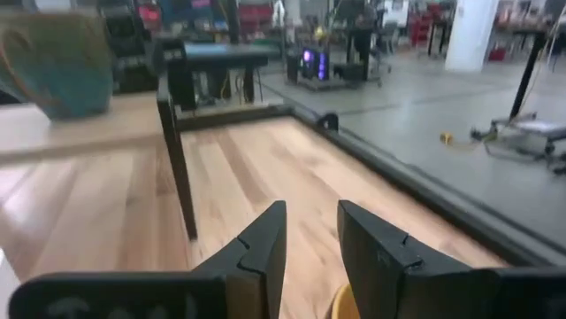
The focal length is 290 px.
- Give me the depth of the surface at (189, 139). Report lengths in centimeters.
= 64.5
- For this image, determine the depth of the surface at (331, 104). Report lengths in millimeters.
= 3487
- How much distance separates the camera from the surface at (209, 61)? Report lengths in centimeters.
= 103.5
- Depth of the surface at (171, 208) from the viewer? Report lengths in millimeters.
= 408
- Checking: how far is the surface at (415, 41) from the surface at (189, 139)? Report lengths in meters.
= 5.456
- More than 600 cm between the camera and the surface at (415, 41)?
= nope
